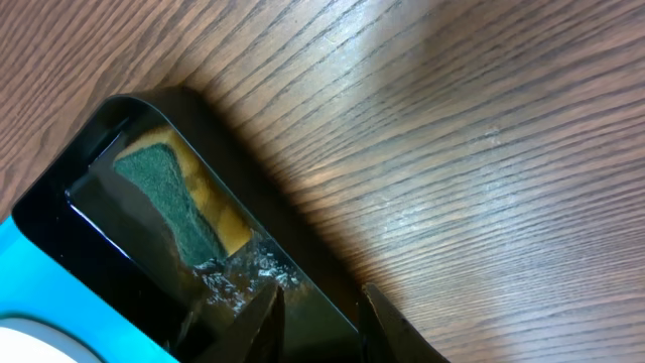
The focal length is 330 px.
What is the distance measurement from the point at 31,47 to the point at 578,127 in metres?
0.320

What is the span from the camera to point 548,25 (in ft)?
0.460

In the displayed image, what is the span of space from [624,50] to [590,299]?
15.6 centimetres

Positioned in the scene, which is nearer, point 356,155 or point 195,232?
point 356,155

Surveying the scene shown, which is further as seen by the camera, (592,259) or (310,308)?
(310,308)

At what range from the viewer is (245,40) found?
174mm

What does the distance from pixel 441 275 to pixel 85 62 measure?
0.272 meters

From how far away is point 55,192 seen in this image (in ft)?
0.838

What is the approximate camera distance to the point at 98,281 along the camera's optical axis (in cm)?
26.3

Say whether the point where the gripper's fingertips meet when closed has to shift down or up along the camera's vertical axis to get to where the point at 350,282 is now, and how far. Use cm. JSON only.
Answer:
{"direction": "down", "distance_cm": 4.1}

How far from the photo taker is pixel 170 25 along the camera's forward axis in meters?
0.179

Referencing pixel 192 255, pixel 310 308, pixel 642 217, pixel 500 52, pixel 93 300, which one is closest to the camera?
pixel 500 52

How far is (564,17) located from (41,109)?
31.9 cm

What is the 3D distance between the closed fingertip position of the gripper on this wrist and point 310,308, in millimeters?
189

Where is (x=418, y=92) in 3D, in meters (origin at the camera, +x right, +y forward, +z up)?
(0.051, 0.167, 0.045)

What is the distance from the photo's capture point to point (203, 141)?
6.99 inches

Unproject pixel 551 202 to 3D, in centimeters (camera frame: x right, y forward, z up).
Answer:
(12.9, 18.1, -1.2)

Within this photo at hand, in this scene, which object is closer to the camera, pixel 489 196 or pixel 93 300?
pixel 489 196

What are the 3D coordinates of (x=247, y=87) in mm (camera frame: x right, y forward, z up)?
(-41, 187, 53)

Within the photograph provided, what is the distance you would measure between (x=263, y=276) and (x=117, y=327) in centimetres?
23.6

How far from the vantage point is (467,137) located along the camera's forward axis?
17.3 cm

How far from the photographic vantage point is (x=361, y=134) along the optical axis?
186 mm

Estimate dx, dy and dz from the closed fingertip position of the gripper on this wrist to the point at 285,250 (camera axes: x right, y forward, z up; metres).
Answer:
(-0.020, 0.101, -0.007)

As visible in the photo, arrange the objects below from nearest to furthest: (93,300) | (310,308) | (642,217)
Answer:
1. (642,217)
2. (310,308)
3. (93,300)

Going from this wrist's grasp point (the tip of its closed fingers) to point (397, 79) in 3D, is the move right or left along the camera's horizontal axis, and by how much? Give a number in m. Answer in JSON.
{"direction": "right", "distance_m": 0.040}

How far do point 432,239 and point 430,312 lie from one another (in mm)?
72

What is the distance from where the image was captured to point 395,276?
23.6 cm
